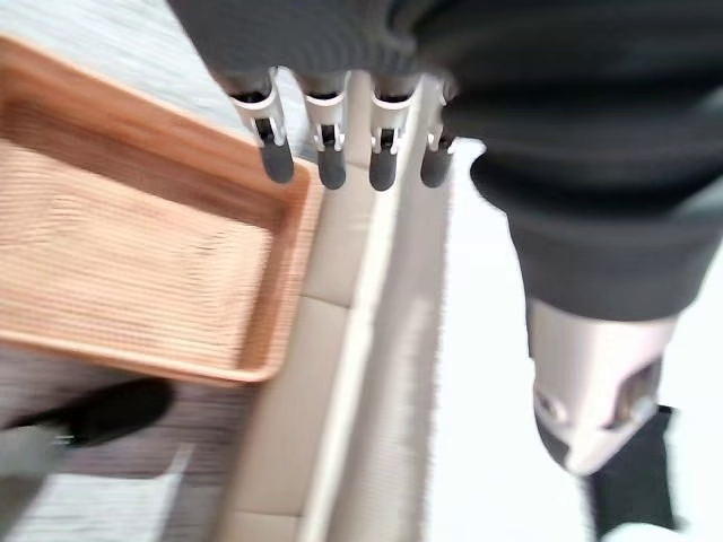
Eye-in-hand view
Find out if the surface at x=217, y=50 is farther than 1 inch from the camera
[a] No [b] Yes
[b]
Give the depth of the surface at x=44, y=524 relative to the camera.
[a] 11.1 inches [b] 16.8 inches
[b]
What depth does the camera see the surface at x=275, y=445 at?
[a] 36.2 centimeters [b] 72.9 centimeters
[a]
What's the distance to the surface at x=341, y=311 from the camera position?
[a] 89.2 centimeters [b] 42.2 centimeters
[b]
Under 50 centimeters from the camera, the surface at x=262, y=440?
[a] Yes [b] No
[a]
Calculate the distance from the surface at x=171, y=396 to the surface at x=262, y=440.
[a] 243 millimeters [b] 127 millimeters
[a]
